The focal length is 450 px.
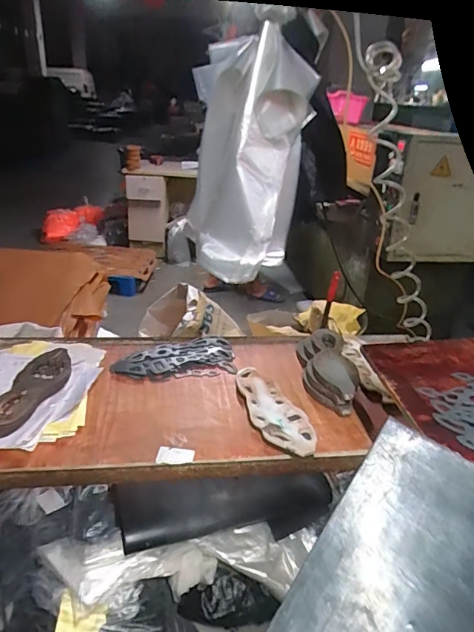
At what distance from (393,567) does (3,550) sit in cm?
107.5

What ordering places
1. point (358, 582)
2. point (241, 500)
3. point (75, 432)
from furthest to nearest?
1. point (241, 500)
2. point (75, 432)
3. point (358, 582)

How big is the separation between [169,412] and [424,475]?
2.211ft

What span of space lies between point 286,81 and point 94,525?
110.4 cm

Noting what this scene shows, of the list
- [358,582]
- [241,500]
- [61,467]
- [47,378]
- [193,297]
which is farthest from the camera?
[193,297]

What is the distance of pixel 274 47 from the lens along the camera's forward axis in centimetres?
81.7

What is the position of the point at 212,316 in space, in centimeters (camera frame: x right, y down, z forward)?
(-11.4, 0.2, 212.1)

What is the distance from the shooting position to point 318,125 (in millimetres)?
1095

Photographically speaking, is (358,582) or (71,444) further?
(71,444)

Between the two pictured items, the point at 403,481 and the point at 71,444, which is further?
the point at 71,444

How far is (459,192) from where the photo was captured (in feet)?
5.633

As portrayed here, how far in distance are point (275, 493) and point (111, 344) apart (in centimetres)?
60.1

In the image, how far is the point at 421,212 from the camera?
178.4 centimetres

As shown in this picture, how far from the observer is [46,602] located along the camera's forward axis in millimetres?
1068

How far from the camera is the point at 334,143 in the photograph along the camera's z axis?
1156 mm

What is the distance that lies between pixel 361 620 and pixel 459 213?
1.703m

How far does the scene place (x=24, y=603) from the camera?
3.609 feet

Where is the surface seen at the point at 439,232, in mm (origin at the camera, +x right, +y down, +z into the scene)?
(812, -334, 1803)

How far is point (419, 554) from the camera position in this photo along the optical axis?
40.9cm

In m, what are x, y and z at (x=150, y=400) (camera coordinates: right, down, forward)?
(-0.204, 0.200, 1.063)

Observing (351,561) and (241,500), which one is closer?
(351,561)

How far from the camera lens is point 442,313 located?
2.345m

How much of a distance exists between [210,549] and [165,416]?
0.431 meters
